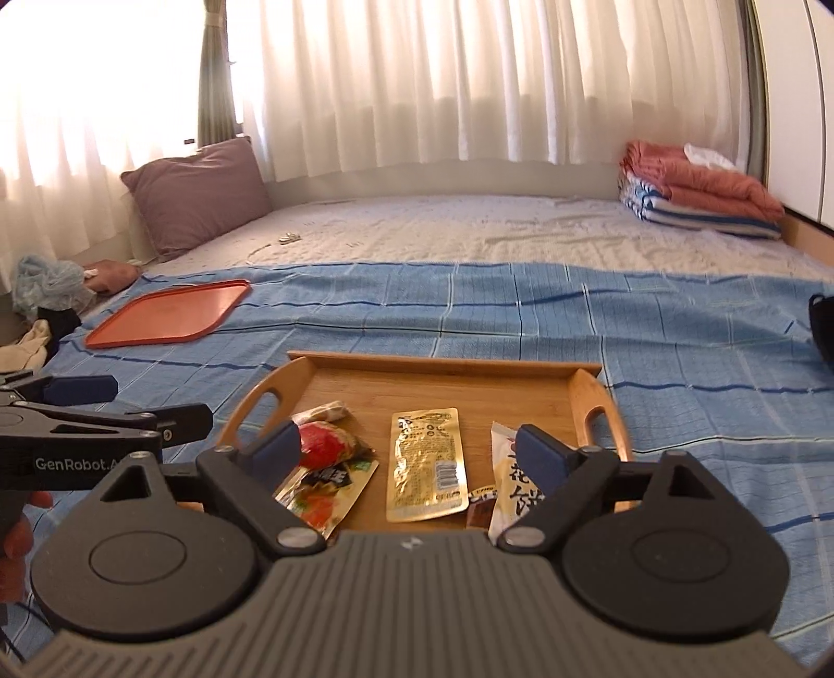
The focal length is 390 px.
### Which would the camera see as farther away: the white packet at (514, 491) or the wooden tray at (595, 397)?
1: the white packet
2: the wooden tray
2

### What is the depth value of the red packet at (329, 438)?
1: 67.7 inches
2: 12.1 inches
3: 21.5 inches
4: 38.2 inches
2

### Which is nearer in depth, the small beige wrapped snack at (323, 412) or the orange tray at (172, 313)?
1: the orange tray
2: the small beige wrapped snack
2

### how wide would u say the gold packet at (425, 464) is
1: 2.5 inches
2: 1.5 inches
1

